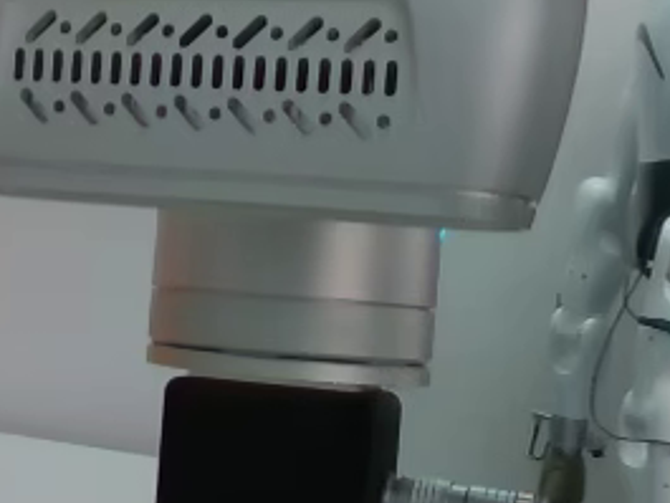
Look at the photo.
| farther from viewpoint point <608, 180> vs point <249, 486> | point <608, 180> |
| camera range to point <575, 380> | 221 centimetres |
| point <653, 140> camera distance | 202 centimetres |
| point <299, 387> distance from lens | 26 centimetres |
| Euclidean point <562, 286>–point <249, 486> | 204 centimetres |
